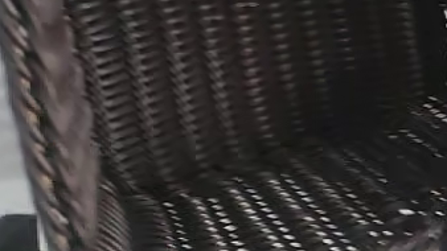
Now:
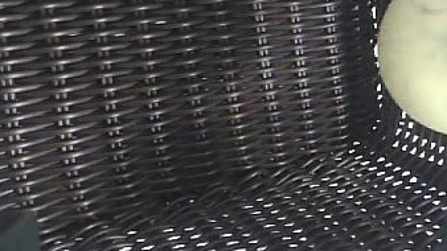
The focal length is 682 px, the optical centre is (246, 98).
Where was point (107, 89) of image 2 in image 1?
[213, 63]
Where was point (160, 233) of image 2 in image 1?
[262, 178]
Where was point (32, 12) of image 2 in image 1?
[150, 5]
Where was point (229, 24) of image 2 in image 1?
[312, 1]
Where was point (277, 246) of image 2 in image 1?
[361, 186]
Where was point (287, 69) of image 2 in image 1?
[365, 36]
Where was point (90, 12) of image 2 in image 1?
[195, 1]
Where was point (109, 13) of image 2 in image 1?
[210, 1]
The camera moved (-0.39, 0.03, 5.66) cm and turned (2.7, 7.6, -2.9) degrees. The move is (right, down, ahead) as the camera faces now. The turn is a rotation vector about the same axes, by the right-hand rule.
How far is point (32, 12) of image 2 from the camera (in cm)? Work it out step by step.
Match in image 1: (150, 5)
Lens distortion: small
Without the rotation = (150, 5) rotated by (-2.7, -7.6, 2.9) degrees = (60, 28)
Parallax in x = 60 - 32 = 28 px
Pixels from centre = 60 - 246 = -186 px
Depth = (focal length * move right - pixels from centre * move ahead) / parallax = (682 * (-0.39) - (-186) * 5.66) / 28 = (-265.98 - (-1052.76)) / 28 = 786.78 / 28 = 28.1 cm
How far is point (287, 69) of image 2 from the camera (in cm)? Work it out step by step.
Match in image 1: (365, 36)
Lens distortion: small
Without the rotation = (365, 36) rotated by (-2.7, -7.6, 2.9) degrees = (275, 73)
Parallax in x = 275 - 287 = -12 px
Pixels from centre = 275 - 246 = 29 px
Depth = (focal length * move right - pixels from centre * move ahead) / parallax = (682 * (-0.39) - 29 * 5.66) / (-12) = (-265.98 - 164.14) / (-12) = -430.12 / (-12) = 35.8 cm
